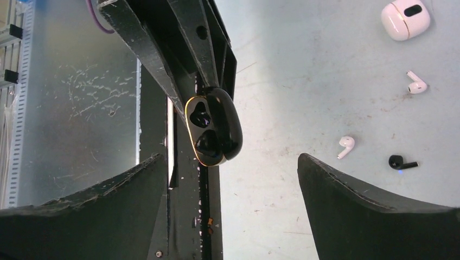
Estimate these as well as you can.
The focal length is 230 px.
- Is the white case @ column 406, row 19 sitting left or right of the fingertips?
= right
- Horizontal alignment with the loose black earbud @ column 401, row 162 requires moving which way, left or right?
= right
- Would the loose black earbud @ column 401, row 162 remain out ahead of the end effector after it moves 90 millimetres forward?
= No.
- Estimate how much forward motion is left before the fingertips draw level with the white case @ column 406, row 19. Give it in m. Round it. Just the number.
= 0.21
